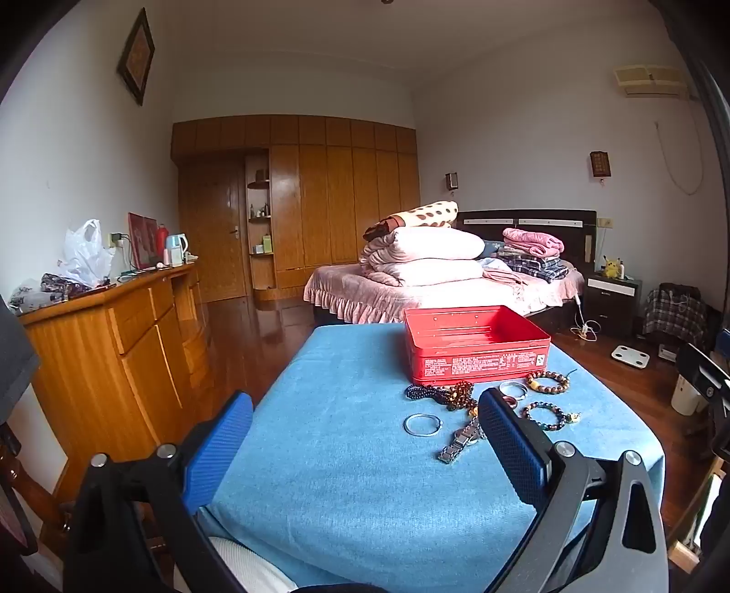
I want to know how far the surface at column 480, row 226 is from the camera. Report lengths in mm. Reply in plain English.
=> In camera coordinates, the surface at column 480, row 226 has a depth of 3115 mm.
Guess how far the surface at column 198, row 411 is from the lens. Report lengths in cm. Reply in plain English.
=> The camera is separated from the surface at column 198, row 411 by 118.7 cm.
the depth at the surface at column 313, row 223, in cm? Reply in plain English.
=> The distance from the camera to the surface at column 313, row 223 is 352.6 cm.
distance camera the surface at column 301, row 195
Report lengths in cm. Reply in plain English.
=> In camera coordinates, the surface at column 301, row 195 has a depth of 338.4 cm.
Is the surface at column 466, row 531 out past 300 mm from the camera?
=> nope
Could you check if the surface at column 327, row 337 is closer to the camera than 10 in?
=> nope
